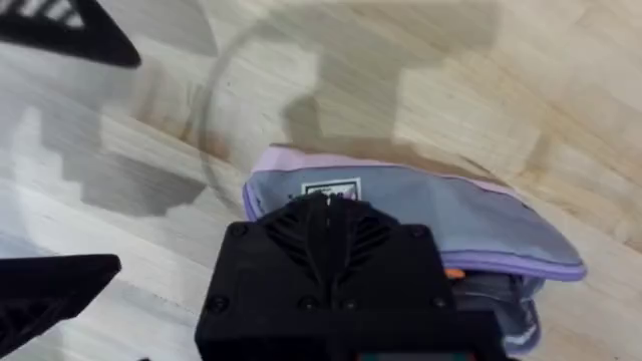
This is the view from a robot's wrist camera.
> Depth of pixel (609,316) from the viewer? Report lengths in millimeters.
331
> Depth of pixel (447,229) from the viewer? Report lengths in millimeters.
218
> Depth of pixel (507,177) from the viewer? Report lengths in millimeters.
292
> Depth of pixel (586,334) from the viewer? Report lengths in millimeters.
336
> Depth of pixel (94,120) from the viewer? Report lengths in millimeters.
276
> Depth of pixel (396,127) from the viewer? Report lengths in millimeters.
280
